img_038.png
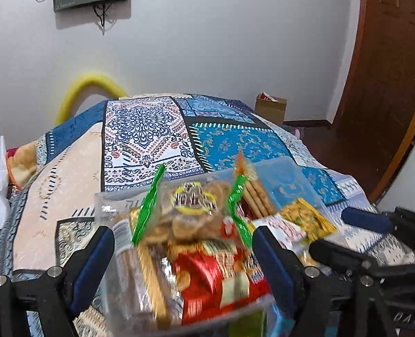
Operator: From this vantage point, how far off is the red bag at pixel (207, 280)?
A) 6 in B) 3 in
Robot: A
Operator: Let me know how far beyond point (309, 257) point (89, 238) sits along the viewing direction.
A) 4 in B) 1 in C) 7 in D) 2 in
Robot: D
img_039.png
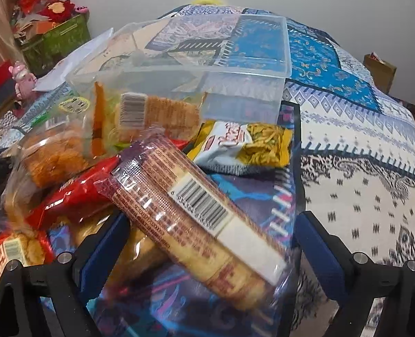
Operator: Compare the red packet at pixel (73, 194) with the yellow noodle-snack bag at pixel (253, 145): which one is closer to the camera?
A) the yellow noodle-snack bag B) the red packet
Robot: B
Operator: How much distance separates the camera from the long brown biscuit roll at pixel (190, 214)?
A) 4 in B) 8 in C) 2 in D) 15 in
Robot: A
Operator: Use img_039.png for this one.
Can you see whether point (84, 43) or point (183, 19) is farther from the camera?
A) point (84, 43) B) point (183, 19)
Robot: A
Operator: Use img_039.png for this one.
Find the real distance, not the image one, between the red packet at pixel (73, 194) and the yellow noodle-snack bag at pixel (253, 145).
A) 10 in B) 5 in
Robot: B
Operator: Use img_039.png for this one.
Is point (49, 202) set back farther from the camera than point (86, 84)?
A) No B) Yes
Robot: A
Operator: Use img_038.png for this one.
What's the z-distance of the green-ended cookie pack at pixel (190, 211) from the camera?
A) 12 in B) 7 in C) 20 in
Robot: B
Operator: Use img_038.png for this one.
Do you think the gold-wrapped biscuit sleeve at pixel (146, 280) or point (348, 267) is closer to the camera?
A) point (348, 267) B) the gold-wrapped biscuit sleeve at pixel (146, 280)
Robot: A
